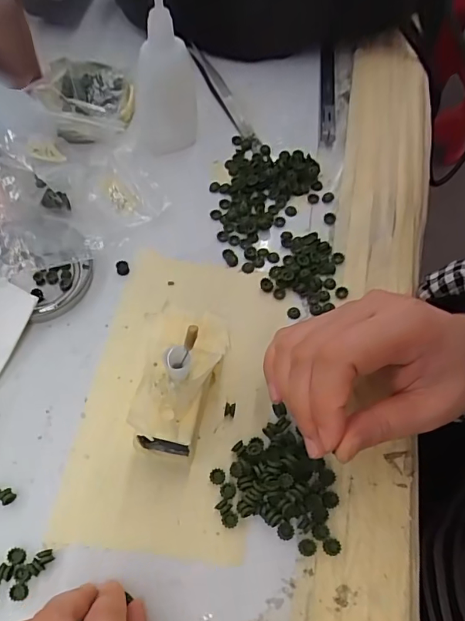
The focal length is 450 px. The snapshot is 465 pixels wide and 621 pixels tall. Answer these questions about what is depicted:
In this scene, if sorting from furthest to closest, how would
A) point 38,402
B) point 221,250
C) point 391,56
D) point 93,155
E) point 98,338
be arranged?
point 391,56 → point 93,155 → point 221,250 → point 98,338 → point 38,402

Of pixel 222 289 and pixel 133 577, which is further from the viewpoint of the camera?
pixel 222 289

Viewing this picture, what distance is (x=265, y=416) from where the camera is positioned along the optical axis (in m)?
0.265

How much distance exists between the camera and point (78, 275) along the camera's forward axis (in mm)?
312

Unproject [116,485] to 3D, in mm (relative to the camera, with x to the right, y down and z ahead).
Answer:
(-66, 99, 233)

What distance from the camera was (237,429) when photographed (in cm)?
25.7

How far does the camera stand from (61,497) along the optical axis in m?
0.228

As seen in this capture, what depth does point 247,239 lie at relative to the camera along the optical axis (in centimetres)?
34.0

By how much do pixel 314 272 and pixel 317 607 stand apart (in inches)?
8.19

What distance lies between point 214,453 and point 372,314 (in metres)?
0.111

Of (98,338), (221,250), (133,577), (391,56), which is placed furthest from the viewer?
(391,56)

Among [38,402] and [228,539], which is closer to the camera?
[228,539]

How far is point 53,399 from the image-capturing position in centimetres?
26.1

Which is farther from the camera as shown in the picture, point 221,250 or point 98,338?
point 221,250

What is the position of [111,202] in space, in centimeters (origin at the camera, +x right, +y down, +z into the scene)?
(-9.0, -7.2, 35.2)

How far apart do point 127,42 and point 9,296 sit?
0.279 m

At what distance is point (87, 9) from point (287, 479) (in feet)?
1.582

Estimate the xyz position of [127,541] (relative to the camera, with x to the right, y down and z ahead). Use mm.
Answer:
(-57, 123, 214)

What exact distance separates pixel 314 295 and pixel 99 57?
0.281m

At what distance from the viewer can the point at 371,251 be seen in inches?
13.20

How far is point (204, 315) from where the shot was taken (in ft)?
0.862

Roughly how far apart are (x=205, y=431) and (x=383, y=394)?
9.9cm

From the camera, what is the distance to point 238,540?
0.221m
